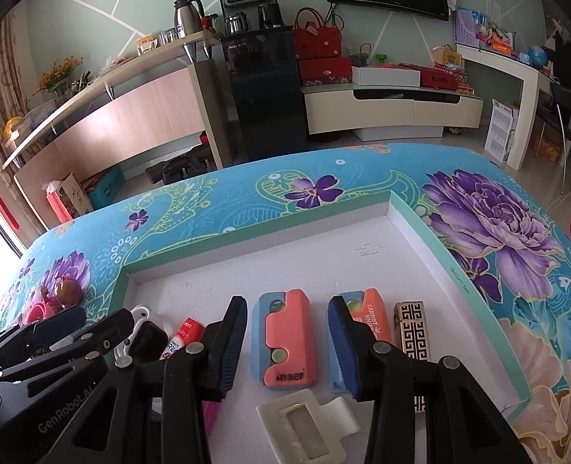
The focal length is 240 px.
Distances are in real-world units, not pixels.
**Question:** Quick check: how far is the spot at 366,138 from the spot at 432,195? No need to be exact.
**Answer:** 48 in

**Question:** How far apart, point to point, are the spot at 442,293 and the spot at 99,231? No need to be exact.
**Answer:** 18 in

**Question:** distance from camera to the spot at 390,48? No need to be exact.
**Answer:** 45 in

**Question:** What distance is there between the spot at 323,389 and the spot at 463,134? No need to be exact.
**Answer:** 79 in

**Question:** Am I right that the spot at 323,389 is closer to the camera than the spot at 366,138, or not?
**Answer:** Yes

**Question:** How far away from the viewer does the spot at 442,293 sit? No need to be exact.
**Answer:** 6 in

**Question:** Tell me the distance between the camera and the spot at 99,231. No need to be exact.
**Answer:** 12 in

